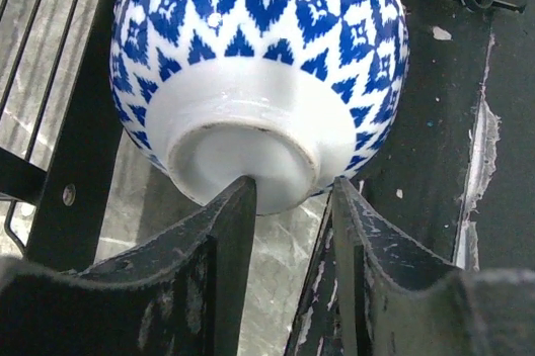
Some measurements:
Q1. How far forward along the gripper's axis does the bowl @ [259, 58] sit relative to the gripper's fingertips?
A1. 1.2 cm.

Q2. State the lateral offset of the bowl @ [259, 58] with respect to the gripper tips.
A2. Left by 0.8 cm.

